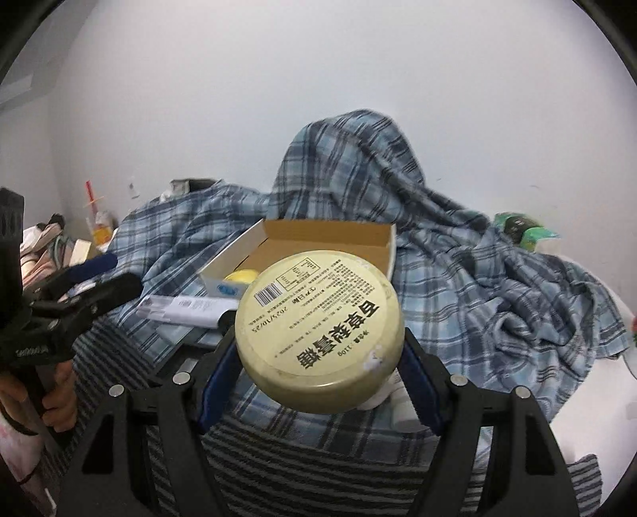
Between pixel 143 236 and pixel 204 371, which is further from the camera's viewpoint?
pixel 143 236

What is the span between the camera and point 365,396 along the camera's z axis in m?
0.084

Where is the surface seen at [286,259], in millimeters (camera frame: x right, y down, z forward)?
(-15, -3, 116)

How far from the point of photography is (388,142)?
362 mm

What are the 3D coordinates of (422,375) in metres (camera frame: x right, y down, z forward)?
(0.038, 0.040, 0.078)

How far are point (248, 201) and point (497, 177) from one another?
55.3 cm

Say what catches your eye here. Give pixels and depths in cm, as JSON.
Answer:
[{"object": "round cream tin", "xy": [318, 332], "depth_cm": 8.8}]

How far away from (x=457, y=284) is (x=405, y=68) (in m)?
0.445

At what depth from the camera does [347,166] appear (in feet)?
1.235

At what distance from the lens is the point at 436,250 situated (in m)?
0.341

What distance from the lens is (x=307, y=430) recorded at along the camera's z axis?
159 mm

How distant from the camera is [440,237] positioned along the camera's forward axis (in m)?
0.352

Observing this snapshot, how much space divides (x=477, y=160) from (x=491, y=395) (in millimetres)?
529

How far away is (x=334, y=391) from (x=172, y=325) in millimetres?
248

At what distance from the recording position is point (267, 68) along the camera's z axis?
447mm

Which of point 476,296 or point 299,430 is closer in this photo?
point 299,430

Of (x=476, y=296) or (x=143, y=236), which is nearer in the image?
(x=476, y=296)

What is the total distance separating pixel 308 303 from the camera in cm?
9.8
